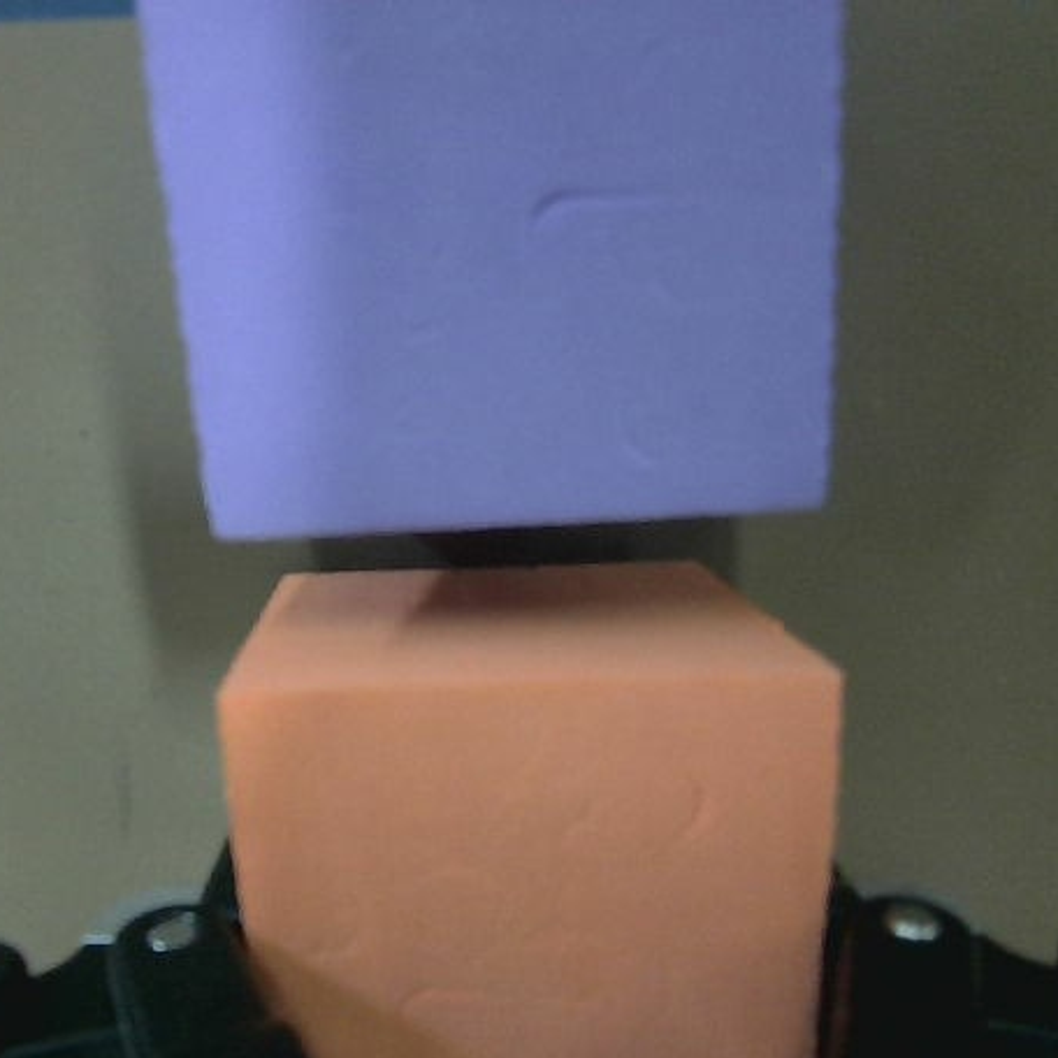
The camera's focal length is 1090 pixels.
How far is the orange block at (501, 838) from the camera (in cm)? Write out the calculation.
Physical size ~ 6.0 cm
Opposite edges: (235, 838), (831, 838)
Size in the image = 831 - 235 = 596 px
Distance = focal length * physical size / size in the image = 1090 * 6.0 / 596 = 11.0 cm
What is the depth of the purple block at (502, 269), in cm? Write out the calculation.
Physical size ~ 6.0 cm
Opposite edges: (177, 269), (831, 269)
Size in the image = 831 - 177 = 654 px
Distance = focal length * physical size / size in the image = 1090 * 6.0 / 654 = 10.0 cm
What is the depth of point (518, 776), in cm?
10.8
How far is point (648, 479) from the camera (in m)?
0.105
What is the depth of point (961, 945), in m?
0.102
